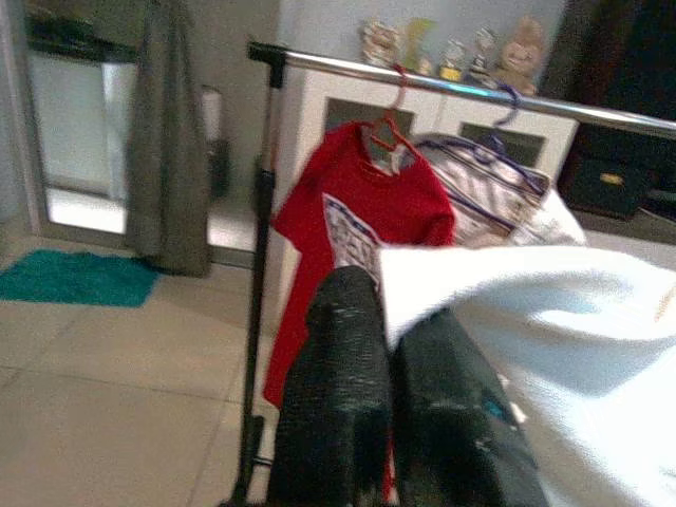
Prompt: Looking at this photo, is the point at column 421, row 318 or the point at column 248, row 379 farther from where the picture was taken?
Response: the point at column 248, row 379

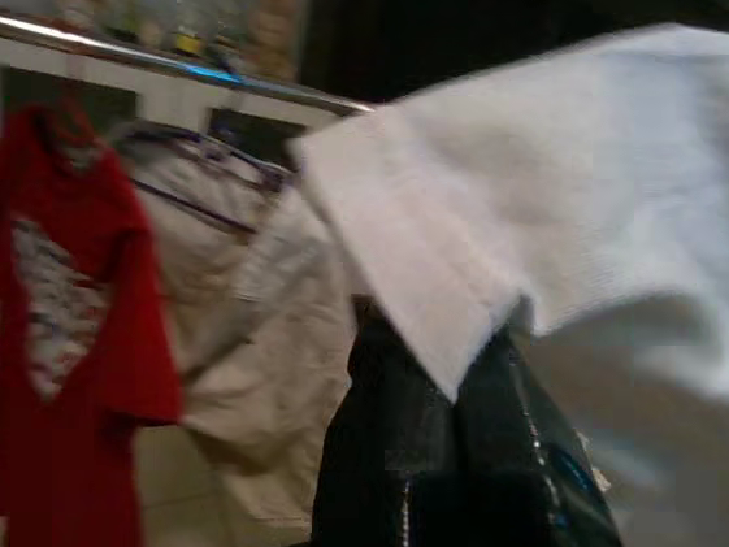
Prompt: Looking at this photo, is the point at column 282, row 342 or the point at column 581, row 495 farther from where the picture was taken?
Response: the point at column 282, row 342

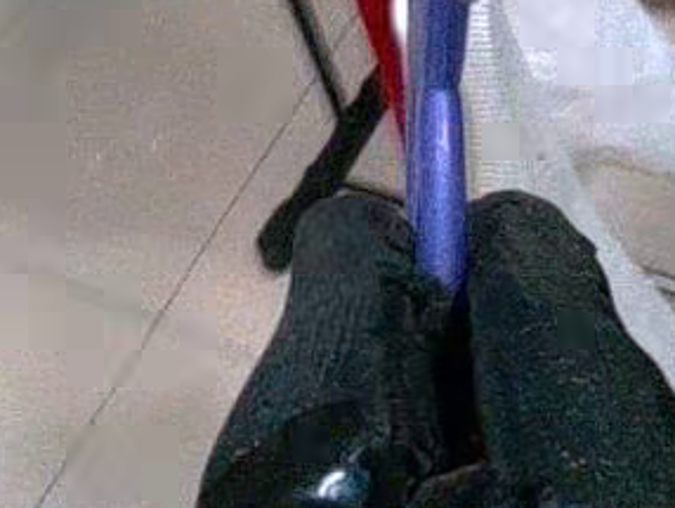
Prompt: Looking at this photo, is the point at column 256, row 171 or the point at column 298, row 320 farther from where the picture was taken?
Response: the point at column 256, row 171

